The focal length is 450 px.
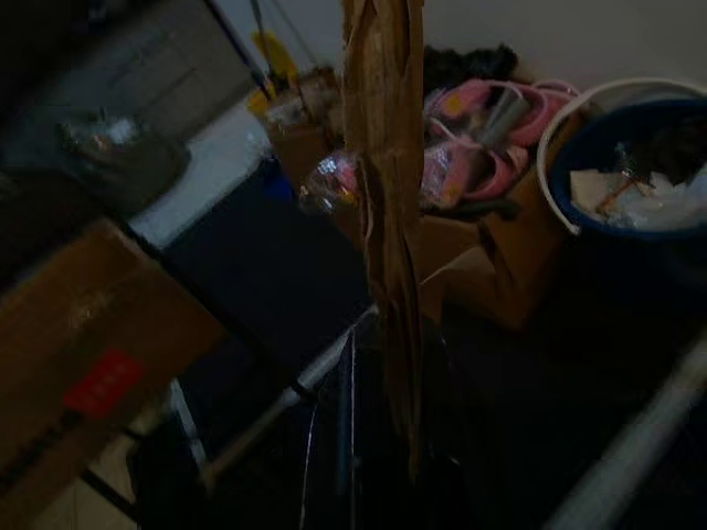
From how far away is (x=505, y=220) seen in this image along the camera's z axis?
72.6cm

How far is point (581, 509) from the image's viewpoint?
0.66 metres

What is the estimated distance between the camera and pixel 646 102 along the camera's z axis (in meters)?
0.72

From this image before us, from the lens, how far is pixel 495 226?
0.72 m

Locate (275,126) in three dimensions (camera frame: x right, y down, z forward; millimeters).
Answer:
(-248, -424, 1448)

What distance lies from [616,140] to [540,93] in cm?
15.0

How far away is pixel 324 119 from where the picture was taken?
135.6cm

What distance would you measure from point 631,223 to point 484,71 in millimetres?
445

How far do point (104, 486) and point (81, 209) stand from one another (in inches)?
20.64

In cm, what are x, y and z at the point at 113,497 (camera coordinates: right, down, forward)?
(-44.6, 44.5, 83.8)

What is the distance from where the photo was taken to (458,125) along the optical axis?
82.6cm

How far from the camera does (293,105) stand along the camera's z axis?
1.38m

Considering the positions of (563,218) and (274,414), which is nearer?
(563,218)

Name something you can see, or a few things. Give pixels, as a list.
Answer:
- strip (388, 198)

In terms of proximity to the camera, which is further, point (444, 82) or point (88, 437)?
point (444, 82)

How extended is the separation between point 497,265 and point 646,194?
245 mm

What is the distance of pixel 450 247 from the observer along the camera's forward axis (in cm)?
80.8
